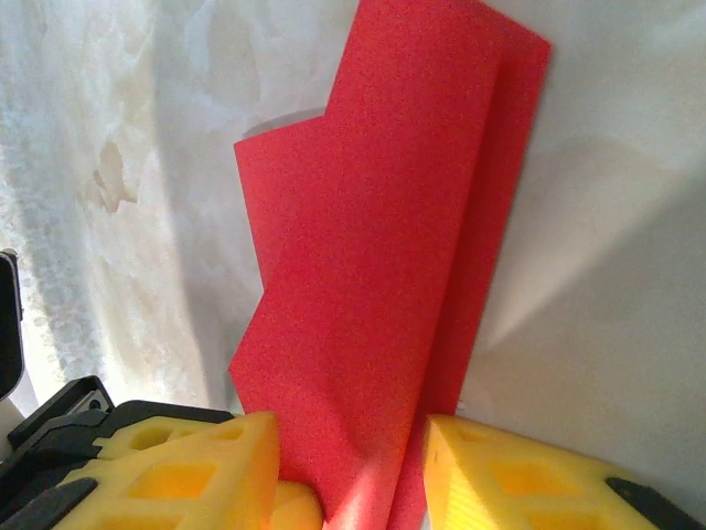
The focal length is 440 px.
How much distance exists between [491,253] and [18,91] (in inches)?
11.63

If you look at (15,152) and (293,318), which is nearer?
(293,318)

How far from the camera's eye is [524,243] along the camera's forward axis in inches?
2.66

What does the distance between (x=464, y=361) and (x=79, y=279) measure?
0.263m

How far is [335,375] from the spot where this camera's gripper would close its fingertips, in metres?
0.013

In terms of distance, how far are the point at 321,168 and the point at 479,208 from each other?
32 mm

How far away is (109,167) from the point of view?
0.588 ft

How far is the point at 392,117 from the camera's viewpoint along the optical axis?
0.240 feet

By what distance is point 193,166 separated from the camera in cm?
13.1

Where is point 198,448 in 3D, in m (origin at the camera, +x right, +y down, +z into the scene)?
(-0.026, 0.031, 0.074)

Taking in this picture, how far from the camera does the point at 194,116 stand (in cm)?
12.4

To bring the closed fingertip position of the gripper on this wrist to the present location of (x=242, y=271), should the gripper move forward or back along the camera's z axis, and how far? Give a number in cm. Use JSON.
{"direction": "forward", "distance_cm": 3.5}

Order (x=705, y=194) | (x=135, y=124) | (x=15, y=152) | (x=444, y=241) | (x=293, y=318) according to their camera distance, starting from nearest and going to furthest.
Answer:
(x=705, y=194) < (x=444, y=241) < (x=293, y=318) < (x=135, y=124) < (x=15, y=152)

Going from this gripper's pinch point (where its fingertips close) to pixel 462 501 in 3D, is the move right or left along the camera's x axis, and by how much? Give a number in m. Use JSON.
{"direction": "right", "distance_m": 0.017}

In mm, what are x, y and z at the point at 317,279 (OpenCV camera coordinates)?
(-8, 2, 91)

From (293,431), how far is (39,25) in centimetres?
21.4

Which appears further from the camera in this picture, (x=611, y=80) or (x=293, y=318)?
(x=293, y=318)

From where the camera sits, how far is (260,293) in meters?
0.124

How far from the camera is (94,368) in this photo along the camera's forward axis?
30.1 centimetres

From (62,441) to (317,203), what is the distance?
109 mm

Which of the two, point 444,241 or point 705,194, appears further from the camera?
point 444,241

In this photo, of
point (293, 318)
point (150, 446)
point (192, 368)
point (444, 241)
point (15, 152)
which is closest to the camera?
point (444, 241)

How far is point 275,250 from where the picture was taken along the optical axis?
0.358 feet

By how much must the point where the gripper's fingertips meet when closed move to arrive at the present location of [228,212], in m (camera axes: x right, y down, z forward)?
(-0.036, -0.052, 0.031)

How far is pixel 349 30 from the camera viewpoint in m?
0.079

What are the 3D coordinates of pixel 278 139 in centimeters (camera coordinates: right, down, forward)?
(-1.7, -3.0, 9.9)

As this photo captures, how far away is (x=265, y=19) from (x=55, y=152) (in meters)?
0.195
